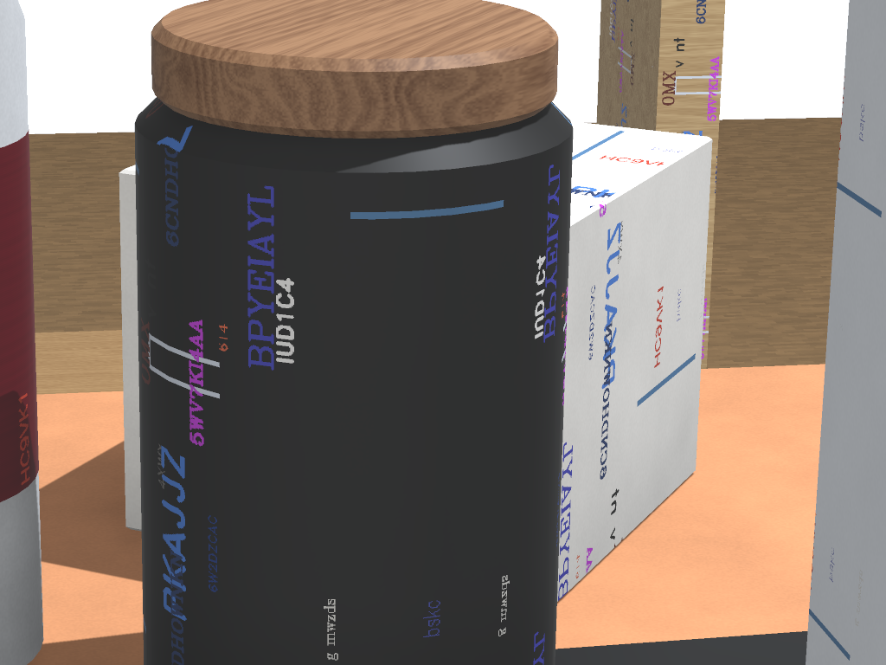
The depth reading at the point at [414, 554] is 0.489 m.
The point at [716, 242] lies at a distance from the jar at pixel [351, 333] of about 3.814 m.
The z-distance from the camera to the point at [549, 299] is 0.498 m.
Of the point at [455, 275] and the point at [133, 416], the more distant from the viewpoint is the point at [133, 416].
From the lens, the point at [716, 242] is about 4.255 m away.
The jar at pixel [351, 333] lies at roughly 0.474 m from the camera.
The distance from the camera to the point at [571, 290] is 0.570 m.
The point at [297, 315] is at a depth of 0.474 m.
